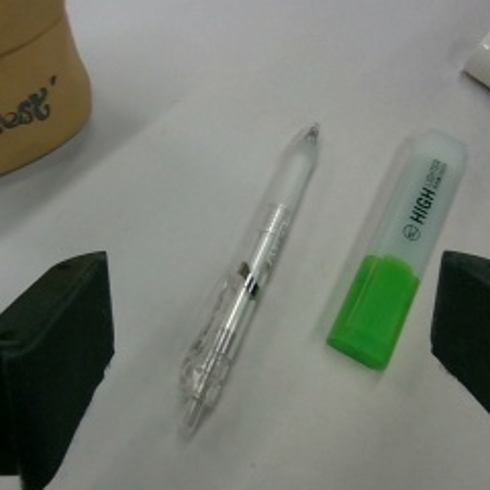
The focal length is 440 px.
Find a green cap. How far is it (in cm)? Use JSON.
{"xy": [370, 321], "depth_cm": 16.7}
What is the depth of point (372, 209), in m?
0.205
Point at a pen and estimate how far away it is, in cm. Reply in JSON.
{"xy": [209, 362], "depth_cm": 16.3}
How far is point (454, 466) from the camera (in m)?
0.159
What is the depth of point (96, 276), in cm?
8.8
